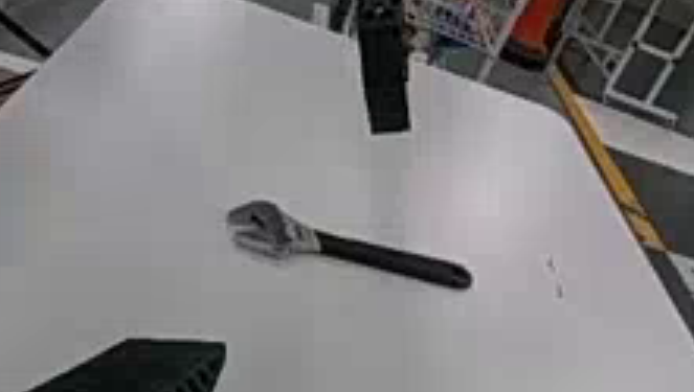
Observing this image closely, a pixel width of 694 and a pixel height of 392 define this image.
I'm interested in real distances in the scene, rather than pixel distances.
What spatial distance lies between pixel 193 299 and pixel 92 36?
33.5 centimetres

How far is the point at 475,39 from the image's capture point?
148.8 centimetres

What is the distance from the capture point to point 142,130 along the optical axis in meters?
0.57

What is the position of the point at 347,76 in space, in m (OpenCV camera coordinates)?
(0.002, -0.139, 0.799)

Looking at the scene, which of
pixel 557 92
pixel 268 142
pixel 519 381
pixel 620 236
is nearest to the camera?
pixel 519 381

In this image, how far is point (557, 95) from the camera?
3.35 meters

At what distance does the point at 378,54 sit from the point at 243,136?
22.4 cm

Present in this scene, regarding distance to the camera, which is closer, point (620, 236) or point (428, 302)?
point (428, 302)

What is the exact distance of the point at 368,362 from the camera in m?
0.45

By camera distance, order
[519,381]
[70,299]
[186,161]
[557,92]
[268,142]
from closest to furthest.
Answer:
[70,299]
[519,381]
[186,161]
[268,142]
[557,92]

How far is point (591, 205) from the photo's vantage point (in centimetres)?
74.8

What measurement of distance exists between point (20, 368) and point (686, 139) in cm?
379.1

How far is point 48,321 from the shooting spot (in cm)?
40.2

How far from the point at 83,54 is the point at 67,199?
203 millimetres

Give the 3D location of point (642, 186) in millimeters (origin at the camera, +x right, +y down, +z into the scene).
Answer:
(1275, -34, 2797)

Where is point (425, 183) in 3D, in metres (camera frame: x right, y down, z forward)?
(0.077, -0.012, 0.661)

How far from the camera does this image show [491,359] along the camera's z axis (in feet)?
1.60

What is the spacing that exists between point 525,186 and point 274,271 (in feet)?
1.14

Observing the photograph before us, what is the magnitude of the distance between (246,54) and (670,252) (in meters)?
2.11

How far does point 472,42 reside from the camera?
148.0cm

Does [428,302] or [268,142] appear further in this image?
[268,142]

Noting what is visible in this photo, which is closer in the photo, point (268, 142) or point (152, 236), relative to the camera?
point (152, 236)

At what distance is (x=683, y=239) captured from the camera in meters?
2.49
